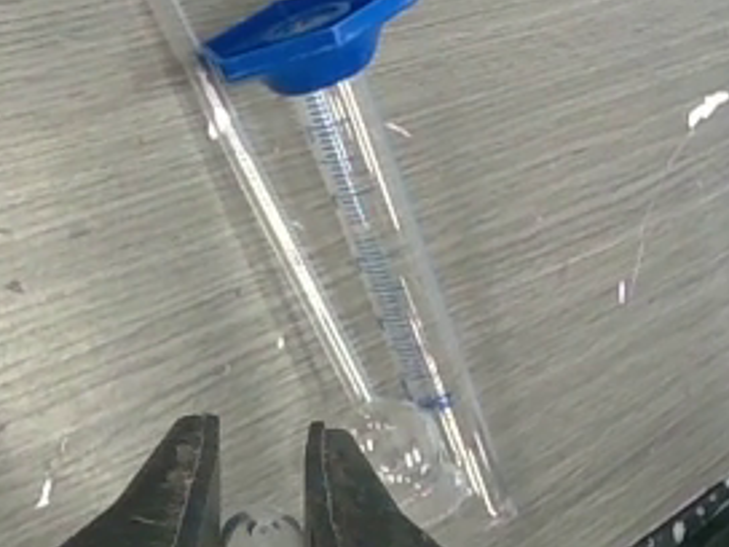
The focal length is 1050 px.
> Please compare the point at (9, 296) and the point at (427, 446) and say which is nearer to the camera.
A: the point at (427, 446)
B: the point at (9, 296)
B
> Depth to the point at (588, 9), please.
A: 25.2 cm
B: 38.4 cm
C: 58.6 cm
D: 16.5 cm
B
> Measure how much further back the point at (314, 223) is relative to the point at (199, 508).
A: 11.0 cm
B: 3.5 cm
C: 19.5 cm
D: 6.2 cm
C
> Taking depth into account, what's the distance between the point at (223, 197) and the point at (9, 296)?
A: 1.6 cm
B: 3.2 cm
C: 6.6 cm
C
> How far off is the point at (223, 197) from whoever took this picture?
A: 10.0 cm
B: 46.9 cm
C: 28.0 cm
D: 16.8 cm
C
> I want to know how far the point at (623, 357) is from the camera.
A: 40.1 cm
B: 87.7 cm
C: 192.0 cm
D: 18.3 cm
A
